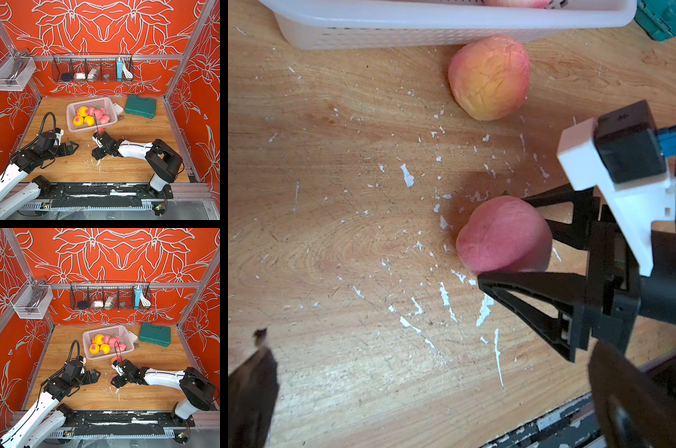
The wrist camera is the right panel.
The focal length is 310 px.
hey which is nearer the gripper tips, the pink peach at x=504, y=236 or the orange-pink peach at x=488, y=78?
The pink peach.
